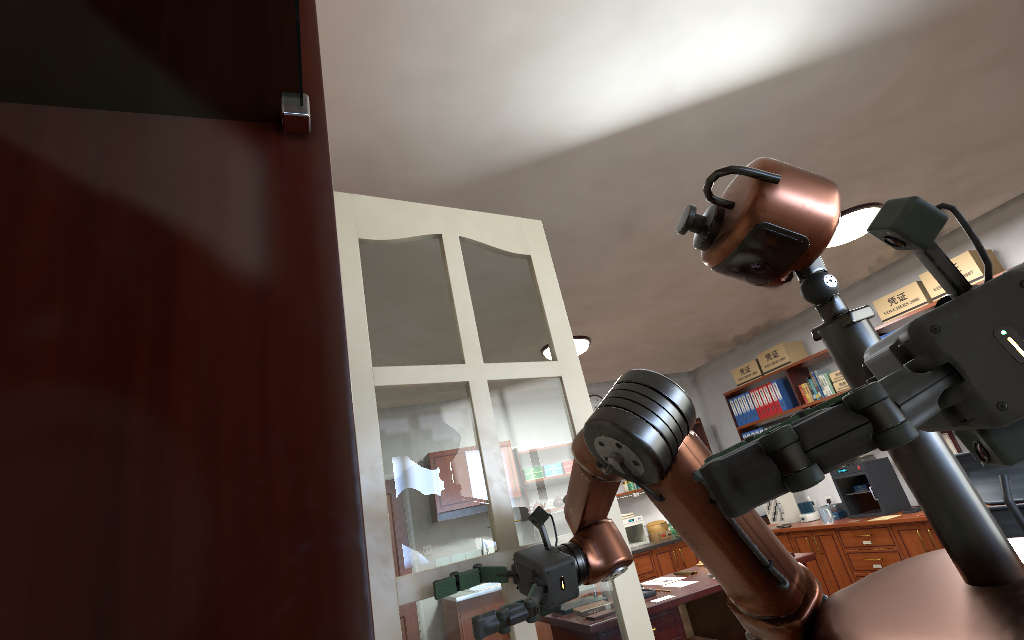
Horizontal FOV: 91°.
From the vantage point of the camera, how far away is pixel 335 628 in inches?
9.63

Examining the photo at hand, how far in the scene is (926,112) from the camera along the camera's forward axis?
2371 mm

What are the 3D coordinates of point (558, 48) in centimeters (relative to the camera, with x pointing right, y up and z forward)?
(14.9, 87.0, 162.2)

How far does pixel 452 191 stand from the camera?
85.71 inches

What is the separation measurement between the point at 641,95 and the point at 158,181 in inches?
74.14

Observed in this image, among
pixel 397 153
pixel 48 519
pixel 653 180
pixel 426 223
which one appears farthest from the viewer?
pixel 653 180

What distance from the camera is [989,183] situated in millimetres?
3235

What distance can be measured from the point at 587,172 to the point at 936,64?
4.813 feet

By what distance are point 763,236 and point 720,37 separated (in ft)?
4.935

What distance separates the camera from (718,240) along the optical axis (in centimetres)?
61.4

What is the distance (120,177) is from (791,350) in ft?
18.290

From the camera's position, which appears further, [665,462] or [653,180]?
[653,180]

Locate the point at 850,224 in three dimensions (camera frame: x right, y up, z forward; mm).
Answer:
(2125, 600, 3179)

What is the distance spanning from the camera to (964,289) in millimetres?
273

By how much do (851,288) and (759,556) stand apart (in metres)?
4.970

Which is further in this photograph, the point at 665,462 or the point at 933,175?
the point at 933,175

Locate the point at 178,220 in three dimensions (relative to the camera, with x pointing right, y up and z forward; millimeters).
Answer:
(-200, 60, 304)

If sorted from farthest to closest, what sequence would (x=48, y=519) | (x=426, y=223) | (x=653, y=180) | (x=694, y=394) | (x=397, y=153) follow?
(x=694, y=394), (x=653, y=180), (x=397, y=153), (x=426, y=223), (x=48, y=519)

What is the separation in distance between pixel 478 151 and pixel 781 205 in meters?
1.586

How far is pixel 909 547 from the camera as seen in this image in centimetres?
375.2

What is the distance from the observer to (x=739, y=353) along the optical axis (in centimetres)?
586.8

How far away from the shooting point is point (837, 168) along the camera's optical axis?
2671mm

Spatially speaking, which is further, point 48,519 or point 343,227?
point 343,227
